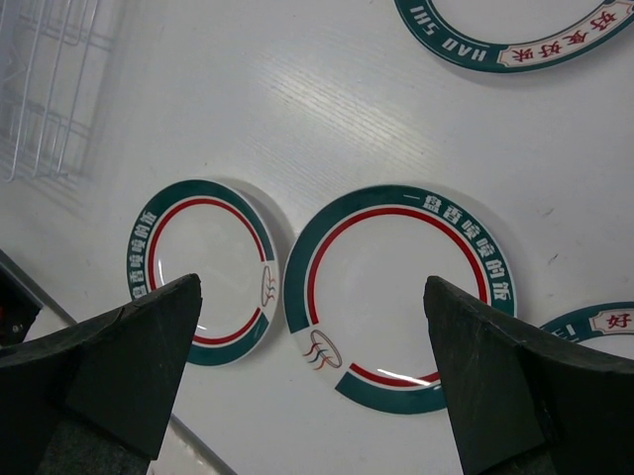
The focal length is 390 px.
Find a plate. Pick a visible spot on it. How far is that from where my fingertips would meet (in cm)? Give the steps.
Where the fingertips would meet: at (310, 284), depth ≈ 14.9 cm
Plate: at (364, 256), depth ≈ 35.1 cm
Ahead = object depth − fingertip depth = 35.1 − 14.9 = 20.2 cm
Right of the fingertips ≈ 4.1 cm
Down from the fingertips ≈ 0.1 cm
Distance = √(ahead² + right² + down²) = √(20.2² + 4.1² + 0.1²) = 20.6 cm
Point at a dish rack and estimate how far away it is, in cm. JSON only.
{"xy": [55, 45], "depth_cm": 49.5}
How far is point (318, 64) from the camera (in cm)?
36.3
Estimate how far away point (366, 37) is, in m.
0.344
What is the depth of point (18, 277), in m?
0.550
